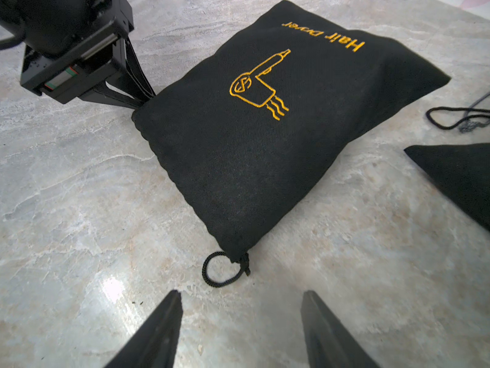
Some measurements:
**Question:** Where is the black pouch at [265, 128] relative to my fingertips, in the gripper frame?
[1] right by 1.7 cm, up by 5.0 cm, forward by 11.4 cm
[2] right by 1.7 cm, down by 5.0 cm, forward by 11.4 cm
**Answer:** [1]

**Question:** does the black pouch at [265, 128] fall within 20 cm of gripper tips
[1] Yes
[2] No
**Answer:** [1]

